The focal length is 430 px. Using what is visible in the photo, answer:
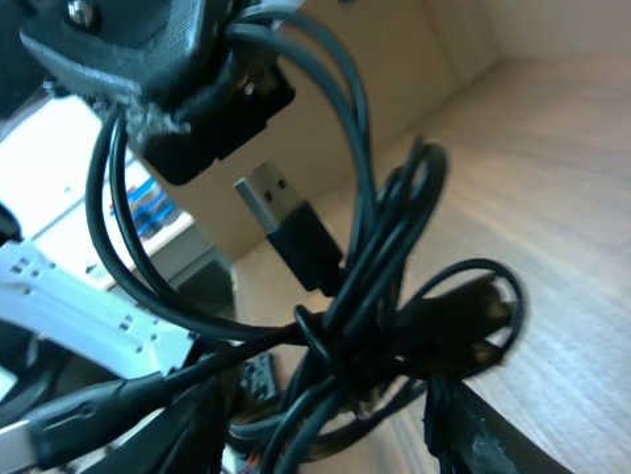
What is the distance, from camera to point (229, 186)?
93.4 cm

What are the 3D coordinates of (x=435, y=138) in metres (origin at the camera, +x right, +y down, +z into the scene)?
(0.243, -0.197, 0.847)

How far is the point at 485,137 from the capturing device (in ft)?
2.422

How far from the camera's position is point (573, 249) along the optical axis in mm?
454

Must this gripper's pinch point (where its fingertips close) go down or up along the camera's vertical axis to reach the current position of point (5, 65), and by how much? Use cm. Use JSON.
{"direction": "up", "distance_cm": 12.5}

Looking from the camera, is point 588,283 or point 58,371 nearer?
point 588,283

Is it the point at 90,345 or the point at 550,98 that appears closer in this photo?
the point at 90,345

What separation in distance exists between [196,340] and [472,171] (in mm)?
496

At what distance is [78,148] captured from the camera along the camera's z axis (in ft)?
7.225

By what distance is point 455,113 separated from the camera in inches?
34.65

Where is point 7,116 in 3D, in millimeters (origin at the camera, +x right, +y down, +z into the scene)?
(-178, -70, 252)

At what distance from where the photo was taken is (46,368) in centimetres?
210.6

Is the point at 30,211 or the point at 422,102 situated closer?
the point at 422,102

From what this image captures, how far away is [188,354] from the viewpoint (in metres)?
0.433

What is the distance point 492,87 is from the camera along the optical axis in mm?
867

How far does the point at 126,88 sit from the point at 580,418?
0.391m

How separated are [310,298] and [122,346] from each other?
33.8 cm

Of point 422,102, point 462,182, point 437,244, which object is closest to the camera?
point 437,244

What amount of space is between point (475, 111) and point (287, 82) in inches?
29.47

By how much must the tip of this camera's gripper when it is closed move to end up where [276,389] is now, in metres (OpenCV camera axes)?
(-0.054, 0.162, 0.461)

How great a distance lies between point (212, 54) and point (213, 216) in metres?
0.887

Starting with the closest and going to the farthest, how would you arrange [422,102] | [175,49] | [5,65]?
[175,49] → [5,65] → [422,102]

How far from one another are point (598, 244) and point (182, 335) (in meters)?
0.447

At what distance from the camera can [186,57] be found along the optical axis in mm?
88

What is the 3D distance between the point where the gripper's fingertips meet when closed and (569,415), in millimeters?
337

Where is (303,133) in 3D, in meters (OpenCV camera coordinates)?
(-0.026, -0.223, 0.923)

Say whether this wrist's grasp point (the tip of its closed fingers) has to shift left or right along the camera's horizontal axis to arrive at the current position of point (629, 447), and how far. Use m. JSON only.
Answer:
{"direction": "right", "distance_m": 0.226}
